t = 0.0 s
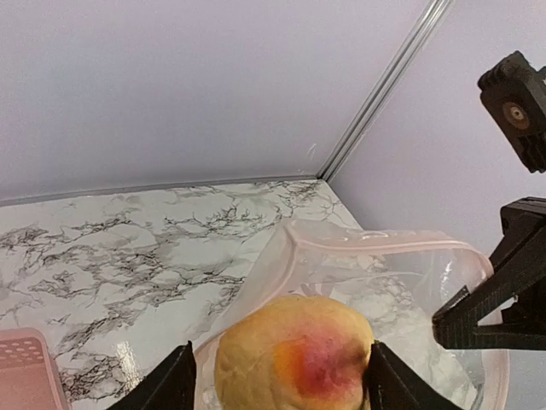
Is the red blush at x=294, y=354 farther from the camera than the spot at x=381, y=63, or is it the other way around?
the spot at x=381, y=63

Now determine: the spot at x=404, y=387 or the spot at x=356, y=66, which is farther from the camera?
the spot at x=356, y=66

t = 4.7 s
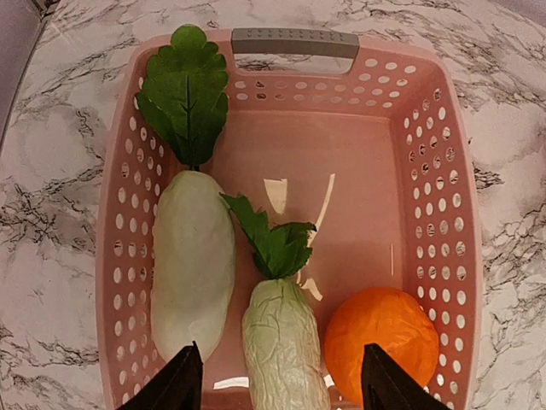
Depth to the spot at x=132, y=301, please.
15.2 centimetres

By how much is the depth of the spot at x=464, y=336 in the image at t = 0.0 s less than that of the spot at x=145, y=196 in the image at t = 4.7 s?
7.3 centimetres

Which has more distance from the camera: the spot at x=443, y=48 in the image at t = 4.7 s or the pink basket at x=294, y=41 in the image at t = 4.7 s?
the spot at x=443, y=48 in the image at t = 4.7 s

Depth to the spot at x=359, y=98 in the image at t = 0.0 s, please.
65.3 centimetres

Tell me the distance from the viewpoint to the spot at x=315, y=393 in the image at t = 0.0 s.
7.1 centimetres

